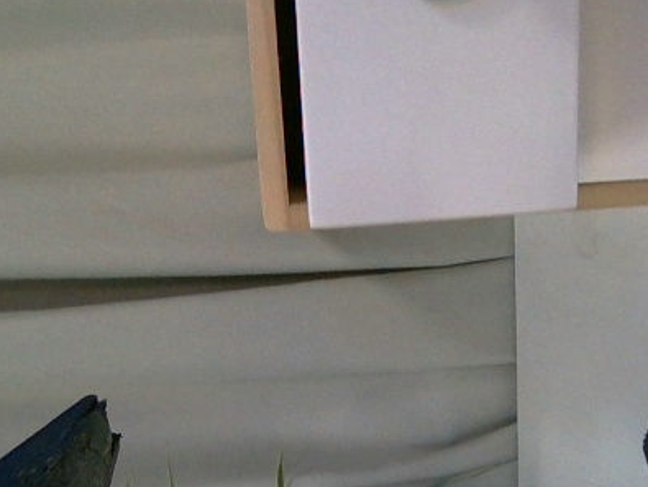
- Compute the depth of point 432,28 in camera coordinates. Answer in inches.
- 7.3 inches.
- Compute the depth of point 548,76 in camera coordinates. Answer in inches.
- 7.5 inches.
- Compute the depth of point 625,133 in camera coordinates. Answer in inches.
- 11.6 inches.
